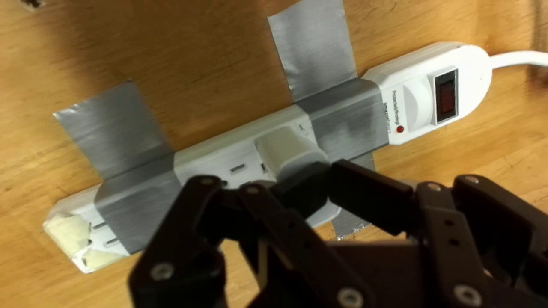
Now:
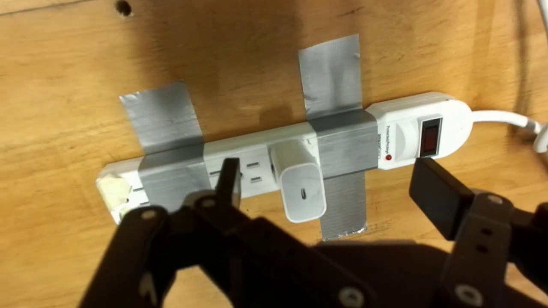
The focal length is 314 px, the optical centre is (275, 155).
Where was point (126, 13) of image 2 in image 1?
[36, 4]
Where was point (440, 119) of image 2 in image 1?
[455, 72]
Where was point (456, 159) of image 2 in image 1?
[473, 119]
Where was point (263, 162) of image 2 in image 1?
[250, 162]
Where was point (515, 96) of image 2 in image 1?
[531, 32]
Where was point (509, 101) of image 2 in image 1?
[525, 39]
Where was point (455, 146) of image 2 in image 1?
[475, 102]
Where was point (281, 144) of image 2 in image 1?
[269, 136]
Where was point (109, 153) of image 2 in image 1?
[58, 187]
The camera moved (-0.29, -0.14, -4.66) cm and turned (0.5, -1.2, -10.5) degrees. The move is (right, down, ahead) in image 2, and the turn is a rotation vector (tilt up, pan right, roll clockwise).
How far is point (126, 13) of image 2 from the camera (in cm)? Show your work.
Same point in image 1: (36, 4)
Lens distortion: small
Without the rotation = (36, 4) rotated by (-0.5, 1.2, 10.5) degrees = (78, -30)
Shift in x = 78 - 126 = -48 px
Pixels from centre = 78 - 275 = -197 px
Depth = (focal length × move right - pixels from centre × move ahead) / shift = (314 × (-0.29) - (-197) × (-4.66)) / (-48) = (-91.06 - 918.02) / (-48) = -1009.08 / (-48) = 21.0 cm
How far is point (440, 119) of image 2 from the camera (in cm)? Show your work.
Same point in image 1: (455, 72)
Lens distortion: small
Without the rotation = (455, 72) rotated by (-0.5, 1.2, 10.5) degrees = (476, 109)
Shift in x = 476 - 440 = 36 px
Pixels from centre = 476 - 275 = 201 px
Depth = (focal length × move right - pixels from centre × move ahead) / shift = (314 × (-0.29) - 201 × (-4.66)) / 36 = (-91.06 - (-936.66)) / 36 = 845.6 / 36 = 23.5 cm
